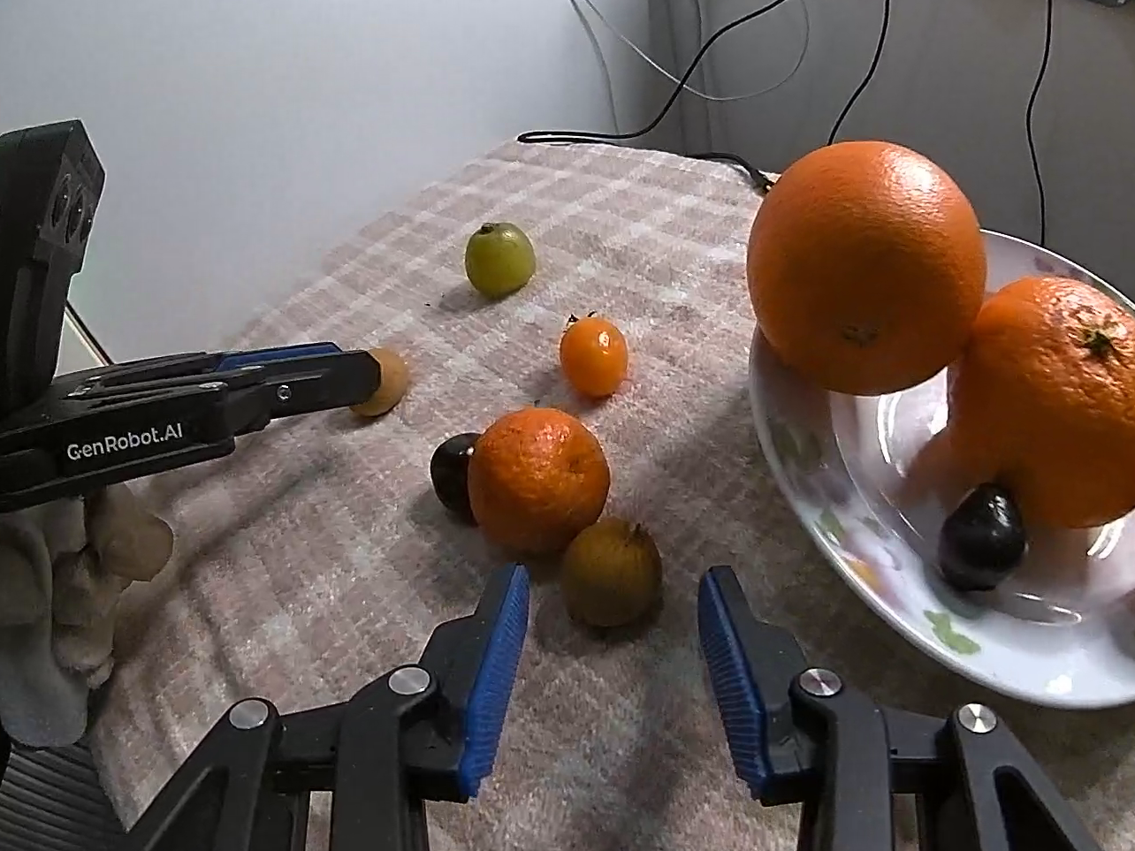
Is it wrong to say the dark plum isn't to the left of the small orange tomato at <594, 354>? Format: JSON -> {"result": "no"}
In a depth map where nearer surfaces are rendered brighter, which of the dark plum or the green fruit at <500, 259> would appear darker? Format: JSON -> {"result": "the green fruit"}
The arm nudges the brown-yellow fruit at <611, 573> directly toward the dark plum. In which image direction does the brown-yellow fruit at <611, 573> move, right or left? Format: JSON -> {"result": "right"}
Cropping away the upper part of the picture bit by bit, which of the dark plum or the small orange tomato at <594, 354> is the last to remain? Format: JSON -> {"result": "the dark plum"}
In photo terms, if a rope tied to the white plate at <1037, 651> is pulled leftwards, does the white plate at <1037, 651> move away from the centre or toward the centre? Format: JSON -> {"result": "toward the centre"}
